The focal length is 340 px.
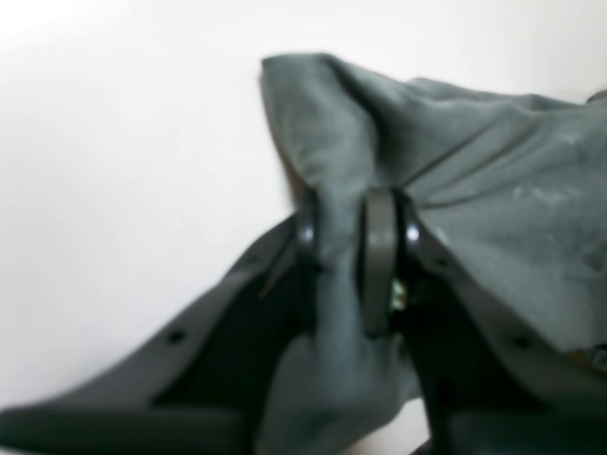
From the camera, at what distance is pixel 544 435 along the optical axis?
0.123 ft

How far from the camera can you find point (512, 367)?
5.3cm

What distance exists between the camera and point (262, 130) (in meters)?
0.119

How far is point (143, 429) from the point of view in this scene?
4.2 centimetres

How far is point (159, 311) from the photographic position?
0.115 metres

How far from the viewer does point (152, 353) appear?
0.063m

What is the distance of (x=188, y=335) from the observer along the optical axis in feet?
0.220

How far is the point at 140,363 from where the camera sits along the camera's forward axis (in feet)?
0.200

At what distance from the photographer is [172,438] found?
41 mm
